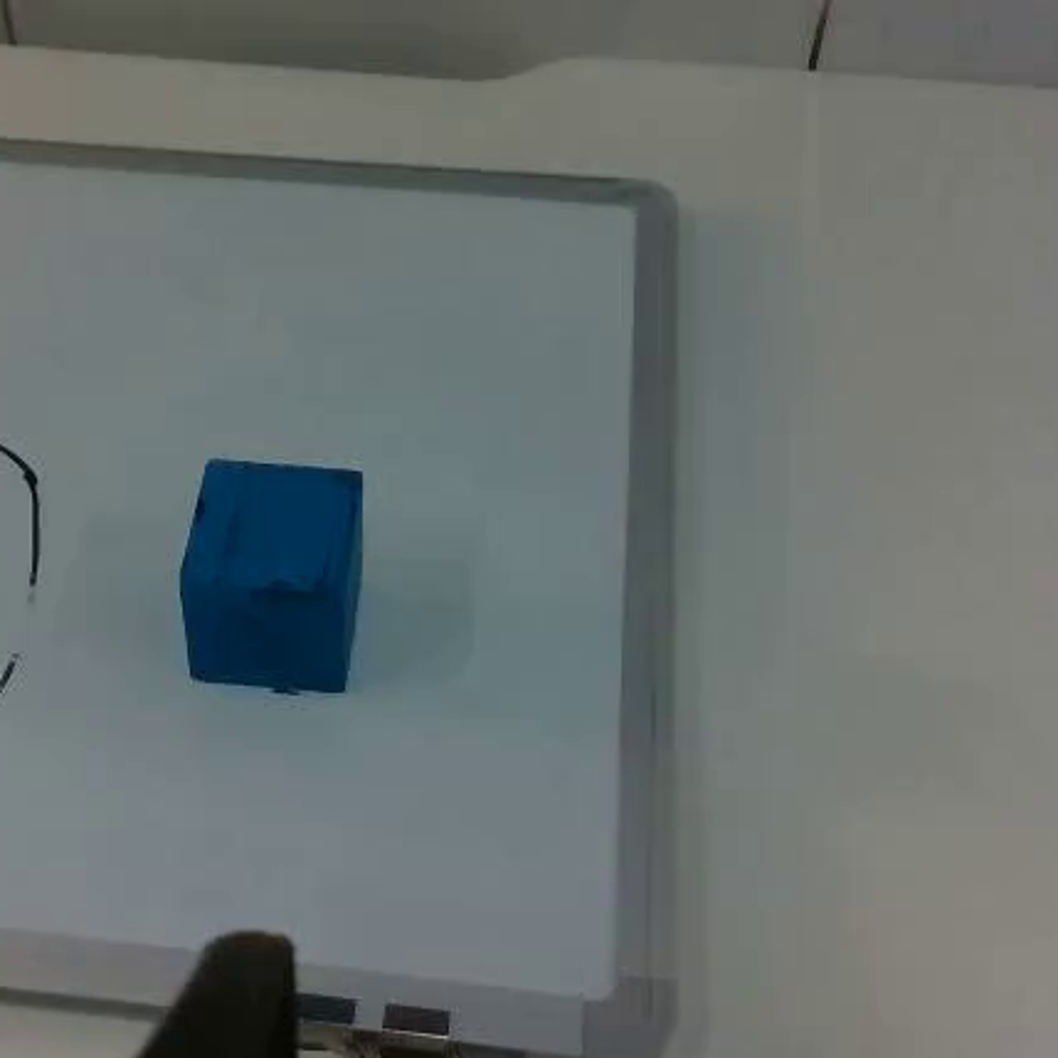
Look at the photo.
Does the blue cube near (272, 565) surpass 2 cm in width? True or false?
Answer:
true
